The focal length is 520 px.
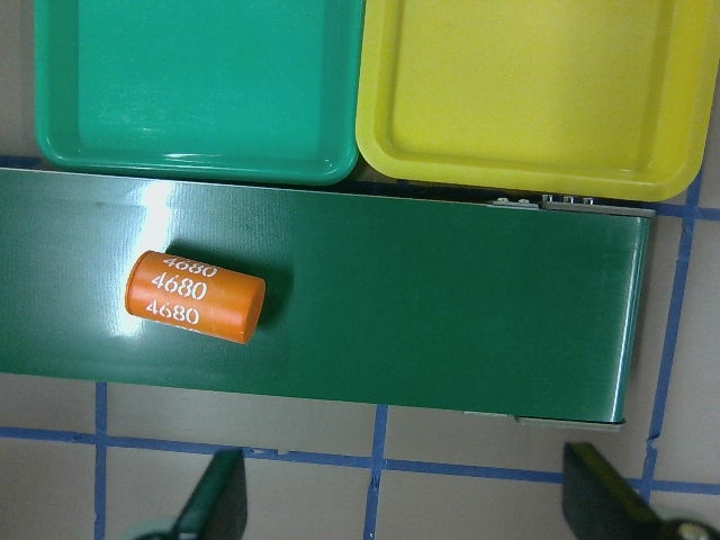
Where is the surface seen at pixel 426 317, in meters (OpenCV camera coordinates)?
(0.046, 0.034, 0.375)

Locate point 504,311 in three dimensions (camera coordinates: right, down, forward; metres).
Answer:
(0.101, 0.029, 0.373)

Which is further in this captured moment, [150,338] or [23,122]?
[23,122]

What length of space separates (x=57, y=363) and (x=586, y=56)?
46.8 centimetres

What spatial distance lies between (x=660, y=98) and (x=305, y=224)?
298mm

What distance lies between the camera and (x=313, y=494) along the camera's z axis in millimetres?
470

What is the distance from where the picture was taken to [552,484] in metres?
0.46

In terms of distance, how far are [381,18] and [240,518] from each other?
0.36 meters

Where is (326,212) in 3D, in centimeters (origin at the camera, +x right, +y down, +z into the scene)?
(-2.5, -4.1, 36.8)

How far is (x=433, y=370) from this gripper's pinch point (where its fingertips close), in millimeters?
223

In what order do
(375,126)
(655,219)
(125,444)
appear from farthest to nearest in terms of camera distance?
(125,444) → (655,219) → (375,126)

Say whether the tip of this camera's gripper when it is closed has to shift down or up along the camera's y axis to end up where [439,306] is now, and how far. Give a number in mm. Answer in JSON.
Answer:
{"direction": "up", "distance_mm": 32}

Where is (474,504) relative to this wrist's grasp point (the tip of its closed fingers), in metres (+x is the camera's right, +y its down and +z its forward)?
(0.088, 0.152, 0.307)

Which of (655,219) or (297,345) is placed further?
(655,219)

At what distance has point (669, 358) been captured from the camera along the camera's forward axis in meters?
0.45

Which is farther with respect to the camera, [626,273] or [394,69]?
[394,69]

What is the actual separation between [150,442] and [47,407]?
0.10 m

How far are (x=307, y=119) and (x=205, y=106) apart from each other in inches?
3.30

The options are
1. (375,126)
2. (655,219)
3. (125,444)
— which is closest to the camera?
(375,126)

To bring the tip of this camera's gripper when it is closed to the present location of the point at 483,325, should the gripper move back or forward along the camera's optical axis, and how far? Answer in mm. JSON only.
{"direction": "forward", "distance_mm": 214}

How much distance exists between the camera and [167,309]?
351 millimetres

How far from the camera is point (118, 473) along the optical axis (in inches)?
18.57

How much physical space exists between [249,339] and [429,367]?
130 millimetres

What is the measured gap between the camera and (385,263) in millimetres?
371

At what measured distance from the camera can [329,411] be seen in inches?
18.05

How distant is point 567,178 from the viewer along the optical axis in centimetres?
39.9

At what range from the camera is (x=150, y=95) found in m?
0.42
